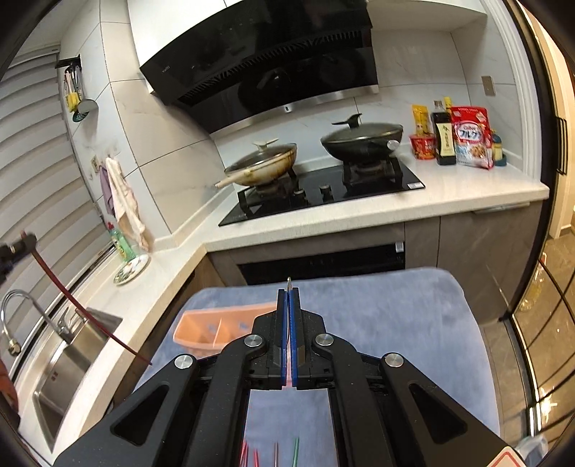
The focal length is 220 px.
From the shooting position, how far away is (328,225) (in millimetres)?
624

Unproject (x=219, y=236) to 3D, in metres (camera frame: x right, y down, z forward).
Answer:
(-0.247, -0.016, 0.763)

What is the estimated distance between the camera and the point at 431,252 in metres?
0.615

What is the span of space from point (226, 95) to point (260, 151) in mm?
352

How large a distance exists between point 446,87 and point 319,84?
0.668m

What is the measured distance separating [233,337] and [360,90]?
40.84 inches

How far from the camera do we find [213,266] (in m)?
0.823

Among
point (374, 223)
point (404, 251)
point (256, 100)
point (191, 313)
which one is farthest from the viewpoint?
point (256, 100)

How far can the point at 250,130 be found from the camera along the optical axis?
106.7 centimetres

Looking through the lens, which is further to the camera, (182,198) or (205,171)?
(205,171)

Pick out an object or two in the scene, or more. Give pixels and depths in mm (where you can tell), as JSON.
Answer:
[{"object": "pink utensil basket", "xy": [212, 328], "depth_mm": 332}, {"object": "thin metal utensil", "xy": [289, 283]}]

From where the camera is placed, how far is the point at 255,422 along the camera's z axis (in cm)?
26.5

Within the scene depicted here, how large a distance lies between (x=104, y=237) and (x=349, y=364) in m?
1.245

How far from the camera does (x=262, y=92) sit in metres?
0.832

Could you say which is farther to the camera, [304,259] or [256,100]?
[256,100]

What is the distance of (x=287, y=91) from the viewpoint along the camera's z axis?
0.826 metres

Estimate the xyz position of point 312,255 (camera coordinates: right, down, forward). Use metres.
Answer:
(0.077, 0.046, 0.717)

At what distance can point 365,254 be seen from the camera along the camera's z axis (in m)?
0.672
